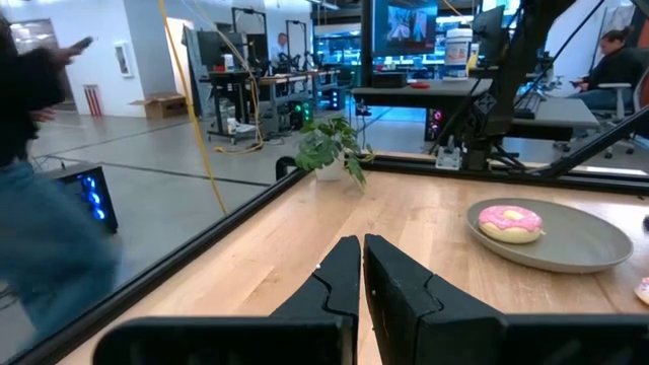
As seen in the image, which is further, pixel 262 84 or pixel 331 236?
pixel 262 84

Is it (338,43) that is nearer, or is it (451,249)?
(451,249)

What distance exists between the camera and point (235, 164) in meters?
3.533

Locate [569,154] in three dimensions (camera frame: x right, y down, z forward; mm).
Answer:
(487, -63, 654)

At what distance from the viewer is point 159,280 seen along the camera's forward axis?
1.325 feet

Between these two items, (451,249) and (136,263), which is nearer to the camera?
(451,249)

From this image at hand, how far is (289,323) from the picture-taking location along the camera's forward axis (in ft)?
0.115

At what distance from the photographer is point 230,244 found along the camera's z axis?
19.19 inches

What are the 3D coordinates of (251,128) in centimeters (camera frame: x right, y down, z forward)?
(-99.7, -76.6, 435.8)

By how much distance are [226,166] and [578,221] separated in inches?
132.38

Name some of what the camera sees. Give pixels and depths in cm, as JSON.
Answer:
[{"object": "grey plate", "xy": [568, 248], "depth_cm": 43.2}, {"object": "green plant", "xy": [330, 147], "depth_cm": 66.8}, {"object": "pink donut", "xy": [509, 222], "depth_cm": 47.0}]

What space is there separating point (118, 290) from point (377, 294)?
388 millimetres

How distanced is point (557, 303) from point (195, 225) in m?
2.281

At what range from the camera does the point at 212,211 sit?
250.5 cm

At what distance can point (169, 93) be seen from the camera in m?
5.650

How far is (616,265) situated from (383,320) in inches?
17.27

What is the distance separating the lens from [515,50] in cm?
56.5

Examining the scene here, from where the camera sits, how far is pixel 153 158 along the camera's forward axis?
385.0 cm
